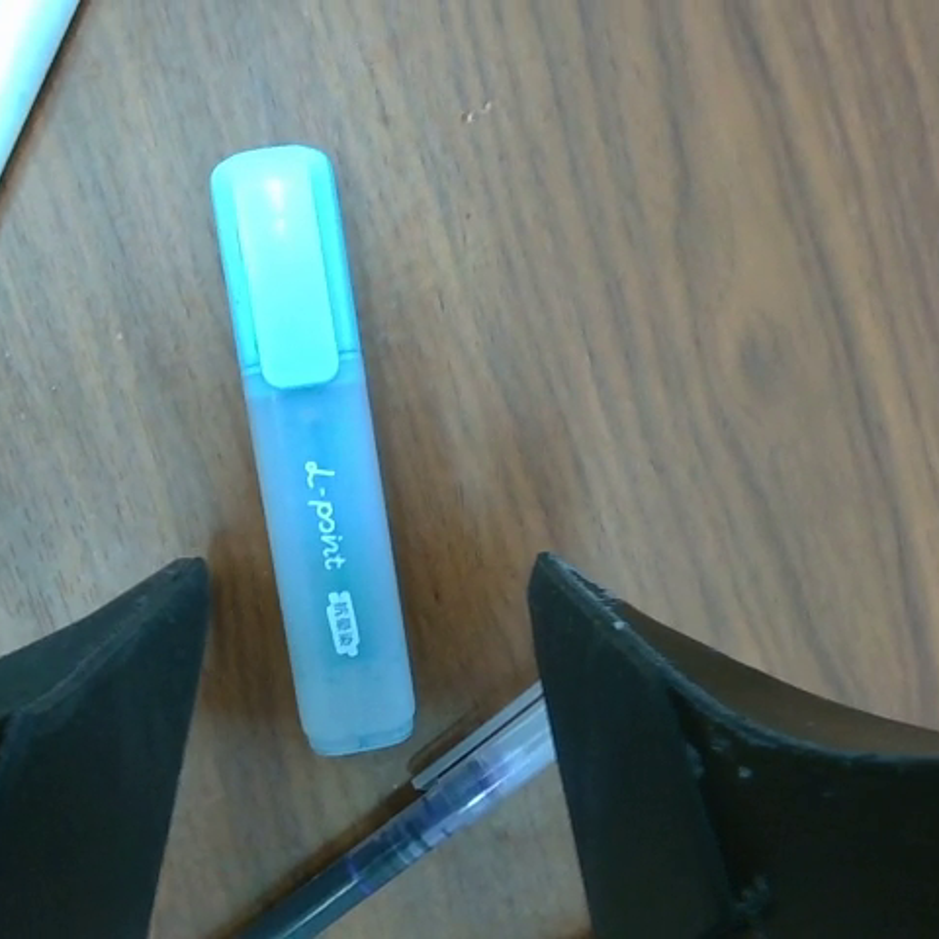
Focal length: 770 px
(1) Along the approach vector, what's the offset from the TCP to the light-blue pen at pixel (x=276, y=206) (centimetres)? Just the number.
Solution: 4.6
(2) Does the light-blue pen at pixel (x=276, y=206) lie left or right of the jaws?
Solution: left
